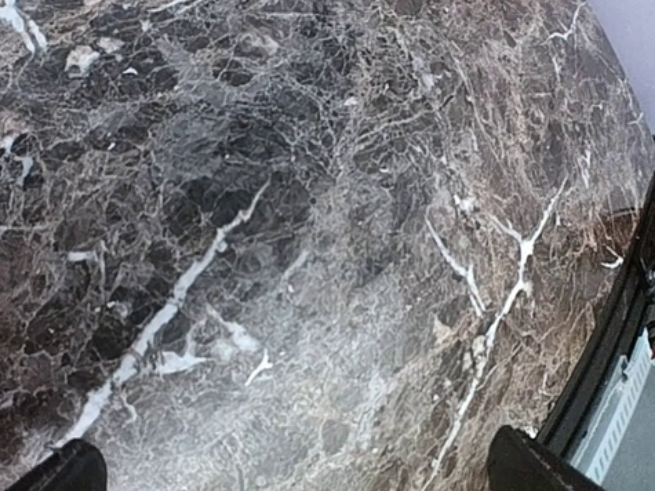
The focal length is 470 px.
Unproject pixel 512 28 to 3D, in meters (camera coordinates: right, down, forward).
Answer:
(0.163, -0.184, 0.359)

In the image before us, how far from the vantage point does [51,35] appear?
0.160 metres

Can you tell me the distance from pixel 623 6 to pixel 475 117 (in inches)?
18.95

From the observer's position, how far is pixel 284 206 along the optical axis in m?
0.211

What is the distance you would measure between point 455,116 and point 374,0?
3.53 inches

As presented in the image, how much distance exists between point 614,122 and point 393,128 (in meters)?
0.361

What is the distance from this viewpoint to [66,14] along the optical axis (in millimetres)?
165

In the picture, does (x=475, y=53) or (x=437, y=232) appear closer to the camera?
(x=437, y=232)

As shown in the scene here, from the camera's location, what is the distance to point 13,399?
0.138 metres

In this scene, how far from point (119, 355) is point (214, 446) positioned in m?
0.054

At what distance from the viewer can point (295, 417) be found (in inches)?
7.83

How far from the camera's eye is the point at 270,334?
198mm

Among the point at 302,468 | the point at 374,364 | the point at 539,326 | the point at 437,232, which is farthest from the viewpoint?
the point at 539,326

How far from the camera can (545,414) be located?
30.3 cm

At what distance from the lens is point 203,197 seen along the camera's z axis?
0.190 m

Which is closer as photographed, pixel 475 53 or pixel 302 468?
pixel 302 468

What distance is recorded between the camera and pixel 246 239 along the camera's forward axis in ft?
0.651

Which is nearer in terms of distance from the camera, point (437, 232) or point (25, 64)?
point (25, 64)

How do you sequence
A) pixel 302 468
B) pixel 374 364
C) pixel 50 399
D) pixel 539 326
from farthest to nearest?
pixel 539 326, pixel 374 364, pixel 302 468, pixel 50 399

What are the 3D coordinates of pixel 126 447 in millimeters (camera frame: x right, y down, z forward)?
(-75, 78, 158)

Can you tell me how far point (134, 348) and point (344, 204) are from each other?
4.65 inches

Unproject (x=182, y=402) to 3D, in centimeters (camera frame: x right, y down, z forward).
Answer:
(-5.6, 6.2, 17.3)

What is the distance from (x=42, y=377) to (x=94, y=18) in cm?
15.0
